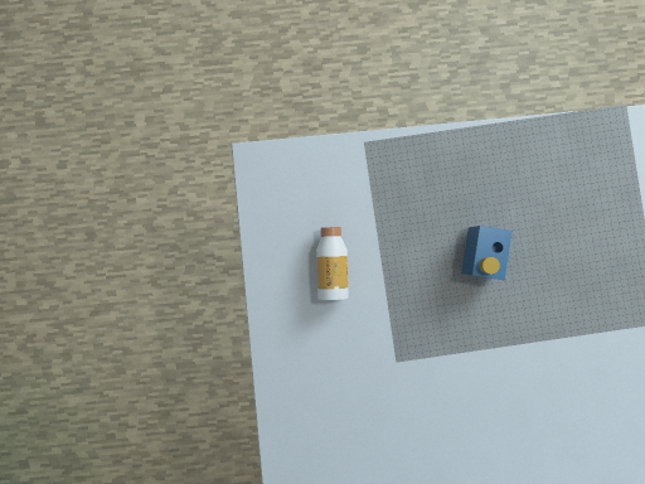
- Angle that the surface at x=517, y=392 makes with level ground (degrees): 0 degrees
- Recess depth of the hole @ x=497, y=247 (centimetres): 1.7 cm
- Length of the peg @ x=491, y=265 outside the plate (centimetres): 1.5 cm
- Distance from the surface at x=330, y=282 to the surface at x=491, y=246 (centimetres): 23.1 cm
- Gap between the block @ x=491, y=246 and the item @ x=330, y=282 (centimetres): 17.2 cm
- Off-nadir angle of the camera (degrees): 1 degree
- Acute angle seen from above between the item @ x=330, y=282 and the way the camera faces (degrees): 3 degrees
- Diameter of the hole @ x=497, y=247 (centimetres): 1.6 cm
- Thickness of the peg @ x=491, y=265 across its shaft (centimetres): 2.3 cm
